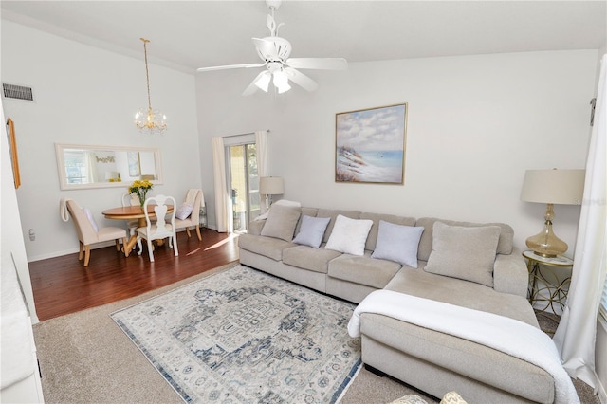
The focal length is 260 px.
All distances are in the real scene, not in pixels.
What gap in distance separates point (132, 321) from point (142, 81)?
447 centimetres

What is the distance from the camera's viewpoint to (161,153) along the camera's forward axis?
527 centimetres

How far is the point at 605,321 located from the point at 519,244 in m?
1.15

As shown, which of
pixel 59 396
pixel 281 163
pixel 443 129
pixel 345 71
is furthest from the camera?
pixel 281 163

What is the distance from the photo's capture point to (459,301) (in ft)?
6.07

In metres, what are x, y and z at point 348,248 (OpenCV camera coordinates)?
(0.52, 0.54, 2.92)

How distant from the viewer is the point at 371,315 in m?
1.67

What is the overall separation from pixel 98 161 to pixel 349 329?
5005 mm

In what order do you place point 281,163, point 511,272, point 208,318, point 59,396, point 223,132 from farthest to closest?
point 223,132
point 281,163
point 208,318
point 511,272
point 59,396

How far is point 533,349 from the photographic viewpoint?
1274mm

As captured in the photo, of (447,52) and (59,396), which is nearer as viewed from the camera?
(59,396)

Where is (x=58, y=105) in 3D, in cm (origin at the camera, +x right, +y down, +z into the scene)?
(-384, -151, 400)

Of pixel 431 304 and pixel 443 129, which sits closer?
pixel 431 304

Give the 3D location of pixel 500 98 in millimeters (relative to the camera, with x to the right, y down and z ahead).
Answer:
(2015, -1063, 2611)

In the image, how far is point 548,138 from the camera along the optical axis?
245cm

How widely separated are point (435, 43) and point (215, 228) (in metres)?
5.21

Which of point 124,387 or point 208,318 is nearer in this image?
point 124,387

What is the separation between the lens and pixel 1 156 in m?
1.99

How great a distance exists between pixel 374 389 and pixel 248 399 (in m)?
0.79

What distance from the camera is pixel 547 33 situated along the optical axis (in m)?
2.08

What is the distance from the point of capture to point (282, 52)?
2045 millimetres

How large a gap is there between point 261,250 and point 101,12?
133 inches

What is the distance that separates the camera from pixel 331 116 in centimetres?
377
